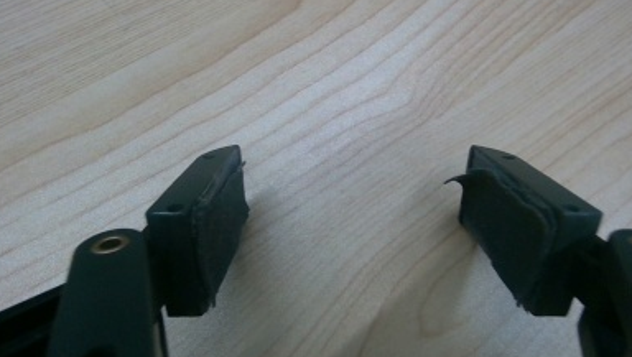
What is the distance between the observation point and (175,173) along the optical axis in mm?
116

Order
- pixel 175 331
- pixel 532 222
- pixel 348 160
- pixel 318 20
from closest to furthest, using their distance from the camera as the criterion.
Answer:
1. pixel 532 222
2. pixel 175 331
3. pixel 348 160
4. pixel 318 20

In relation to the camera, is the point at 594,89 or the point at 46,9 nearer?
the point at 594,89

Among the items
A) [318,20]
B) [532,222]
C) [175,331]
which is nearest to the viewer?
[532,222]

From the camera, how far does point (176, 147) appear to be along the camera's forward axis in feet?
0.395

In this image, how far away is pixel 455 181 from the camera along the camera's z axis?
0.112 m

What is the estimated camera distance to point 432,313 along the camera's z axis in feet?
0.314

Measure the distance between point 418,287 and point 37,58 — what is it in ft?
0.525

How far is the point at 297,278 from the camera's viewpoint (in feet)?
0.331

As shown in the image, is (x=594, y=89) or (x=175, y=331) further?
(x=594, y=89)

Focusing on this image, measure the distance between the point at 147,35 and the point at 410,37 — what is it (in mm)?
104

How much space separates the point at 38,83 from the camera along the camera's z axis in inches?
5.25

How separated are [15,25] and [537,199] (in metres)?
0.192

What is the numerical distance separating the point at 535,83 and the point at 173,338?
14.6 centimetres

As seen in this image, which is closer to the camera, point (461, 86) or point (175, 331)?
point (175, 331)

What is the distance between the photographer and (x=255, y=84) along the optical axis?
0.430 feet

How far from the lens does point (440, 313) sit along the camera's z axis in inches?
3.77

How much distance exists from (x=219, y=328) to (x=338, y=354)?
32mm

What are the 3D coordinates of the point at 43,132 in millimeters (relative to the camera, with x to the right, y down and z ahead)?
(-93, -16, 124)

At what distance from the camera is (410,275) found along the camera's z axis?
10.0cm

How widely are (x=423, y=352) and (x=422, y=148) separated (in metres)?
0.062

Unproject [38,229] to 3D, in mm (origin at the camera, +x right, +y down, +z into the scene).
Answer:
(-83, 15, 109)

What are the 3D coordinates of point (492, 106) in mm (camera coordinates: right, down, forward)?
(63, -26, 125)
